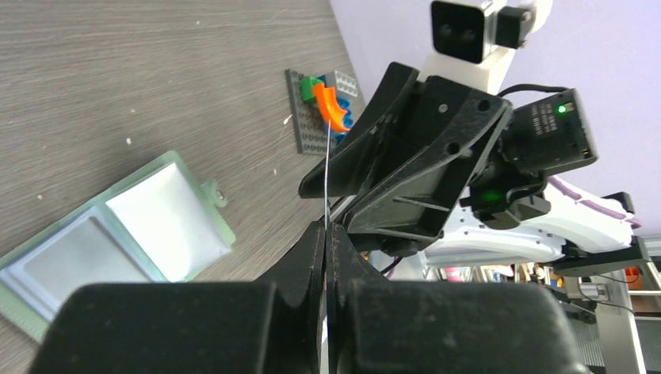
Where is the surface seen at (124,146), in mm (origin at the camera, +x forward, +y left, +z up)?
(292, 178, 34)

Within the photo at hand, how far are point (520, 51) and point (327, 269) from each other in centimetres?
66.1

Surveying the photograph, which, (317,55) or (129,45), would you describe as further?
(317,55)

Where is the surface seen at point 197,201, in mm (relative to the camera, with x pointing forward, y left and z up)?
(291, 113, -13)

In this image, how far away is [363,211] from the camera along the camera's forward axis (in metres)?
0.189

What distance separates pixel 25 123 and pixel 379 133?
0.249 meters

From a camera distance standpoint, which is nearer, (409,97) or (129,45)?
(409,97)

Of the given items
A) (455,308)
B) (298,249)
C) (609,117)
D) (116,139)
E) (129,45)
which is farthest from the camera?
(609,117)

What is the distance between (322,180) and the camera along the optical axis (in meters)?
0.215

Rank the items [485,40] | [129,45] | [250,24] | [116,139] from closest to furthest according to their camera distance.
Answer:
[485,40]
[116,139]
[129,45]
[250,24]

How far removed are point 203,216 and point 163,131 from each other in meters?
0.099

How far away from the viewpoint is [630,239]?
429mm

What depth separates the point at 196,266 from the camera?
299mm

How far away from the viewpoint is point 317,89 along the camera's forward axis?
0.502m

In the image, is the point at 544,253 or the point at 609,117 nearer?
the point at 544,253

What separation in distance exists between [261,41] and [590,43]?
533 millimetres

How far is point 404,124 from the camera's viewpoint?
247 mm

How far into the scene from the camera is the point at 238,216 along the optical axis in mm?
386

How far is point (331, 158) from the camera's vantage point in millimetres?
218

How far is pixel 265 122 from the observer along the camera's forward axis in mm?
451

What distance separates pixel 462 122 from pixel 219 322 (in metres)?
0.205

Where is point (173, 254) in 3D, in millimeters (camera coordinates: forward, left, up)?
(290, 134, -58)

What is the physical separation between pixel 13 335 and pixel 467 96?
1.064ft
